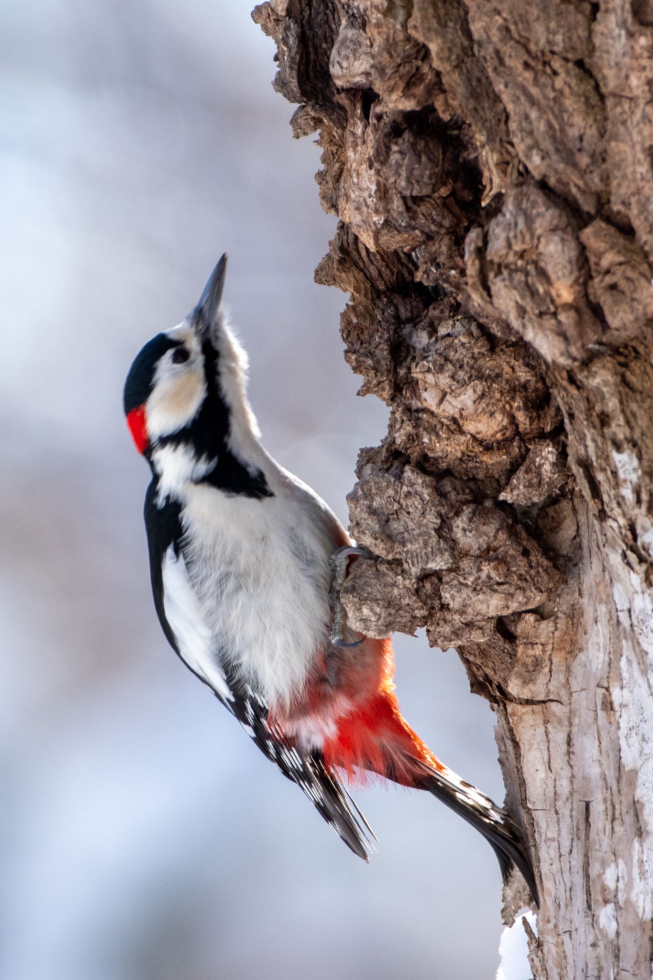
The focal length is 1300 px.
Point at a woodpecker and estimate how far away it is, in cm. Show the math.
Pixel: (271, 588)
Edge pixels: (144, 348), (536, 896)
Size in pixels = sqrt((536 - 144)^2 + (896 - 348)^2) = 674 px
Real size: about 19.8 cm
Distance from the camera = focal length * real size / size in pixels = 1300 * 19.8 / 674 = 38.2 cm
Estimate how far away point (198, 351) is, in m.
0.40
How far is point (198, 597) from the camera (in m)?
0.38
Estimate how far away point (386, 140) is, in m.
0.29
